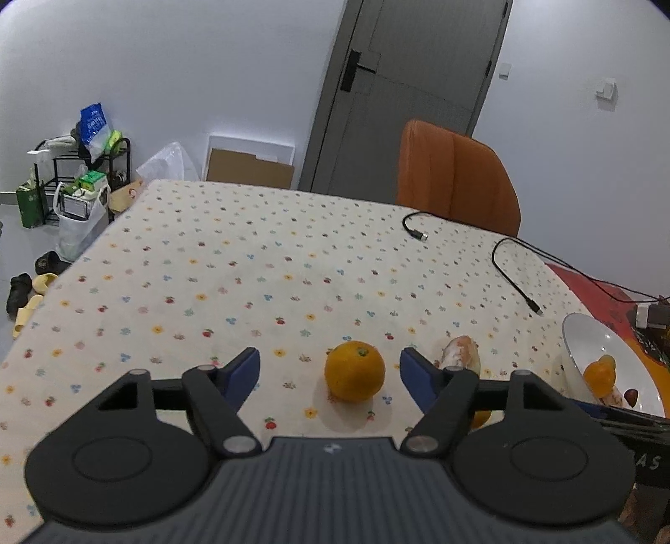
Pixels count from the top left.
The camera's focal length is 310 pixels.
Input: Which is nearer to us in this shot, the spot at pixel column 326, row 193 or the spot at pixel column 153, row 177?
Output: the spot at pixel column 153, row 177
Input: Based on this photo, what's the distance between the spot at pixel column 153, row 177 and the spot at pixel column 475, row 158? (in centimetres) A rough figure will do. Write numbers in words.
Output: one hundred thirty-seven centimetres
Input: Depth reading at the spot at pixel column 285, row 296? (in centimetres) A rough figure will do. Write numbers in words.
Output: twenty-six centimetres
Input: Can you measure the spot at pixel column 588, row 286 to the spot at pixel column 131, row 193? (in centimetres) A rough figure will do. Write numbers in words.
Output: one hundred eighty-six centimetres
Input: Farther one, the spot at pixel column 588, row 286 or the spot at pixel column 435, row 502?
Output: the spot at pixel column 588, row 286
